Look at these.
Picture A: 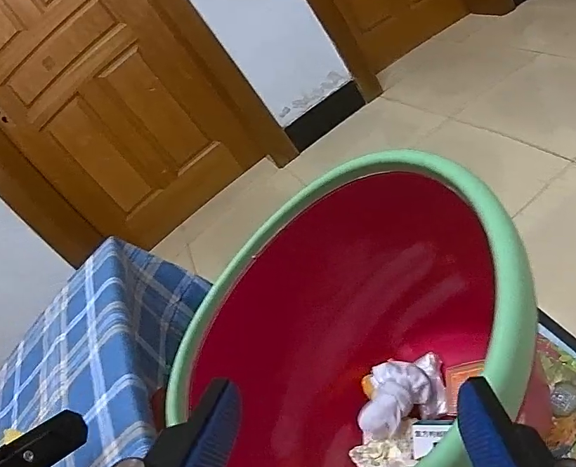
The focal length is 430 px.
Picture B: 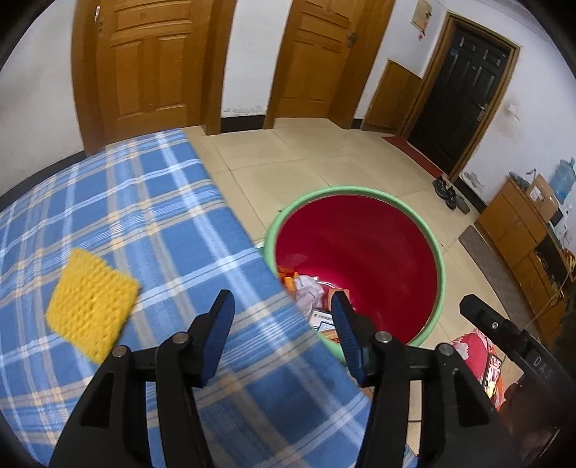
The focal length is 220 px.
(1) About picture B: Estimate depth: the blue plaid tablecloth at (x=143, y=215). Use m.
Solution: 0.187
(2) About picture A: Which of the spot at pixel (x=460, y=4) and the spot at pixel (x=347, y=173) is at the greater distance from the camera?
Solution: spot at pixel (x=460, y=4)
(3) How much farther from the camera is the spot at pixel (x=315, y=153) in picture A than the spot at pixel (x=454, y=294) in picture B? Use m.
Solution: 0.703
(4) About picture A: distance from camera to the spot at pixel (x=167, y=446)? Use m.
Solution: 0.085
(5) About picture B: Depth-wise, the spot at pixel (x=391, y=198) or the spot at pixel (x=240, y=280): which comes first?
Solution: spot at pixel (x=240, y=280)
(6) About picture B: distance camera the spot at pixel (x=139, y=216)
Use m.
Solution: 0.185
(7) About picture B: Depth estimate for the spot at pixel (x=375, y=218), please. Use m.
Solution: 0.331
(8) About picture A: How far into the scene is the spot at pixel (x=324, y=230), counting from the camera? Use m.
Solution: 0.339
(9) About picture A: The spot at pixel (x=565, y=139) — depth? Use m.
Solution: 0.952
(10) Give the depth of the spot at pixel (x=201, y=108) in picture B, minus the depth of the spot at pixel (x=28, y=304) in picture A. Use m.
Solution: -0.207
